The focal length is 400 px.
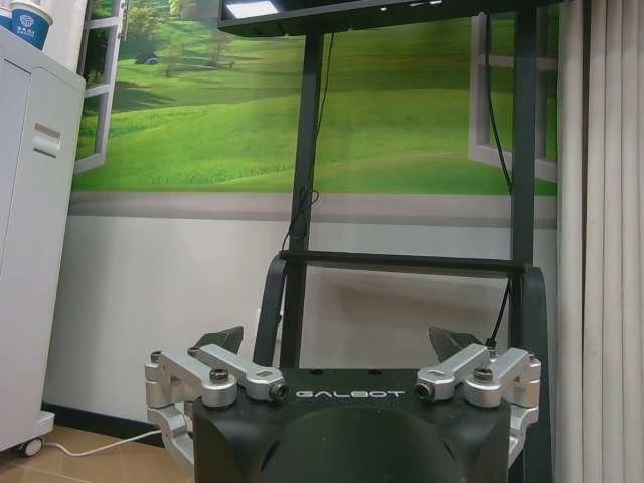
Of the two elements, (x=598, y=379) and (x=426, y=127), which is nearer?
(x=598, y=379)

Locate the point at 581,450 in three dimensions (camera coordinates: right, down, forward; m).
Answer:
(0.518, 0.403, 0.767)

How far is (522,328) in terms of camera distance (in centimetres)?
71.1

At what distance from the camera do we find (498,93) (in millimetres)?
1025

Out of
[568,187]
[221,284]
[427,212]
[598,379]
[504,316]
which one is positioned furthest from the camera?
[221,284]

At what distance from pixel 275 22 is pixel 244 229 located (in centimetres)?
55.5

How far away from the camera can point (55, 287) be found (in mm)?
1073

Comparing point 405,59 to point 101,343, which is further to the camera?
point 101,343

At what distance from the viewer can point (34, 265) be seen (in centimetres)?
101.0

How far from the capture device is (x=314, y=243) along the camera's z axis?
43.76 inches

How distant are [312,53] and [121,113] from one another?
2.369 ft

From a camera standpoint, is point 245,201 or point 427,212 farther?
point 245,201

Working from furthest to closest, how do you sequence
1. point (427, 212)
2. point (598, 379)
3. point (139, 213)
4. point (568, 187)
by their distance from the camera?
point (139, 213), point (427, 212), point (568, 187), point (598, 379)

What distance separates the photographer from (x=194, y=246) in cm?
120.9

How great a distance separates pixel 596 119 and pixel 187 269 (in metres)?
1.114

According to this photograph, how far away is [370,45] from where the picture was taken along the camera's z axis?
1.130m

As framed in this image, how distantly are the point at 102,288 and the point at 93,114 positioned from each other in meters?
0.610

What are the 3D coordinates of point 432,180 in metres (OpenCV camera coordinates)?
(0.305, -0.170, 1.045)

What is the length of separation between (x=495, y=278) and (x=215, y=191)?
0.822 m

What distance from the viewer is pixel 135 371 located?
47.84 inches

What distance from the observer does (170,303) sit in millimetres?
1211

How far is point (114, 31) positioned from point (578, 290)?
1622 mm

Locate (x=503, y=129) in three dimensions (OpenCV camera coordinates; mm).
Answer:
(482, -299, 1013)
